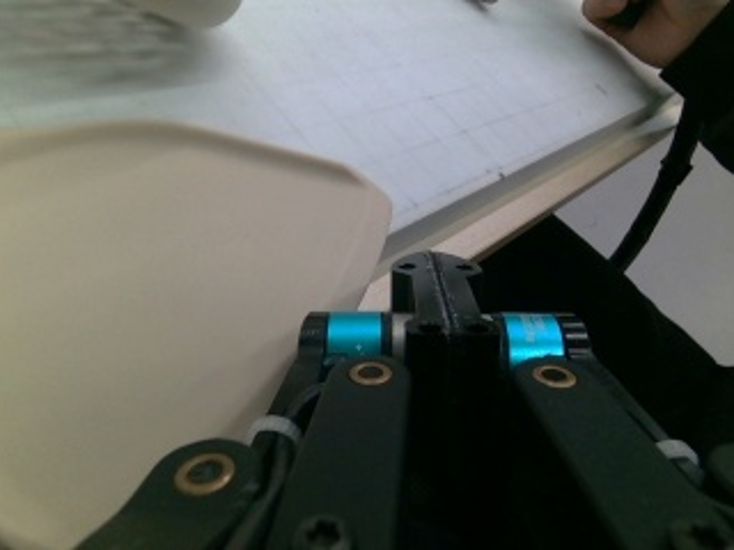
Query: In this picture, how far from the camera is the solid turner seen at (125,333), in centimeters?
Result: 10.1 cm
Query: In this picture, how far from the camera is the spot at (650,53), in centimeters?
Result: 34.7 cm
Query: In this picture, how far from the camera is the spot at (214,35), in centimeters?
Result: 19.8 cm
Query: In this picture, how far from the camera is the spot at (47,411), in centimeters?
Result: 8.9 cm
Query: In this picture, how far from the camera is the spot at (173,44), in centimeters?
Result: 18.5 cm
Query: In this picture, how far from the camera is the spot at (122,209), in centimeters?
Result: 12.4 cm
